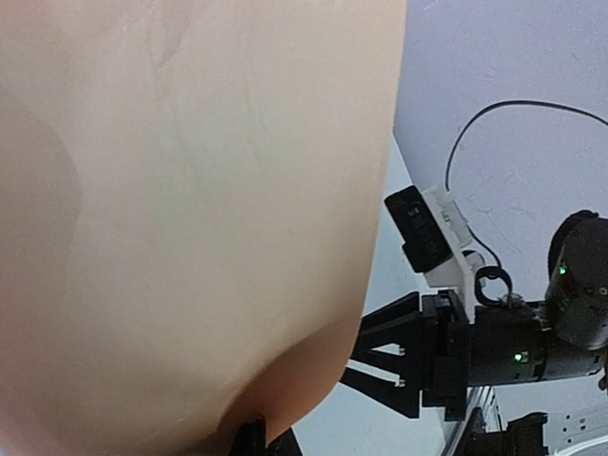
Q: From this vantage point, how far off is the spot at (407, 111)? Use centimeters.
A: 72.7 centimeters.
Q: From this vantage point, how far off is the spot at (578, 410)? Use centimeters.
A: 43.8 centimeters.
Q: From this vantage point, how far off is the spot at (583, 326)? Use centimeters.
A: 17.9 centimeters.
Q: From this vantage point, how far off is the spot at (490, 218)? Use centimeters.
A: 66.2 centimeters.
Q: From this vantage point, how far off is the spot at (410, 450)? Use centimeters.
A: 42.7 centimeters.
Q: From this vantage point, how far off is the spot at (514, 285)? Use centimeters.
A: 64.7 centimeters.
